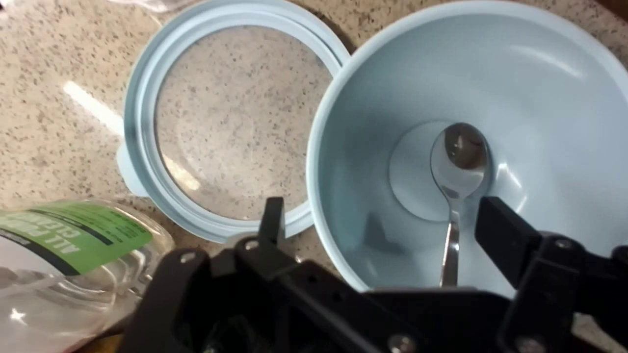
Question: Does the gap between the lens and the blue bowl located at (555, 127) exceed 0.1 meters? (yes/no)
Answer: yes

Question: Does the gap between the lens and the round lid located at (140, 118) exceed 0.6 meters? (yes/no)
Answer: no

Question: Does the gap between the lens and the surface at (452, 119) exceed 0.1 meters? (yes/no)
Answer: yes

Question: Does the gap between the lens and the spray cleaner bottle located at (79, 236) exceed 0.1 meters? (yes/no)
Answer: yes

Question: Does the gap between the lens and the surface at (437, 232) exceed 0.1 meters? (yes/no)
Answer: yes

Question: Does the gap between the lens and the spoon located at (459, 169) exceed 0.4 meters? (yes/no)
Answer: no

